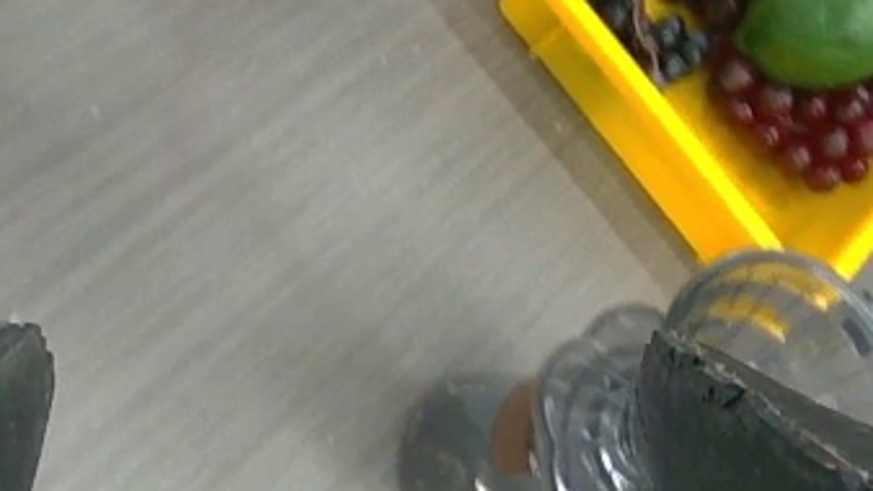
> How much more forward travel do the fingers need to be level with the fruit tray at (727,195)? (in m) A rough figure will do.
0.26
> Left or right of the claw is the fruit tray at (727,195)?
right
